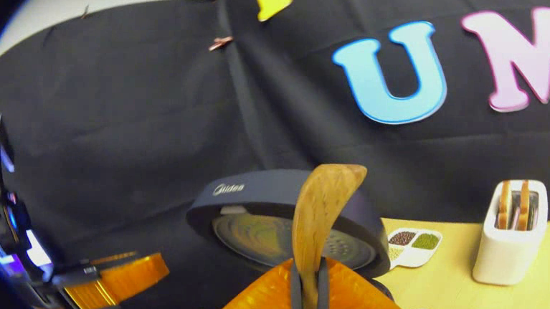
- Say the depth of the point at (442,175).
- I'd say 55.3 cm.
- Given the point at (220,35) and the point at (284,16), return the one closer to the camera.
- Should be the point at (284,16).
- From where this photo was taken, how far away is the small divided dish?
- Its depth is about 45.9 cm.
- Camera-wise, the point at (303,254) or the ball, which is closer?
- I don't see a ball.
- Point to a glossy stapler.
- This photo doesn't show any glossy stapler.
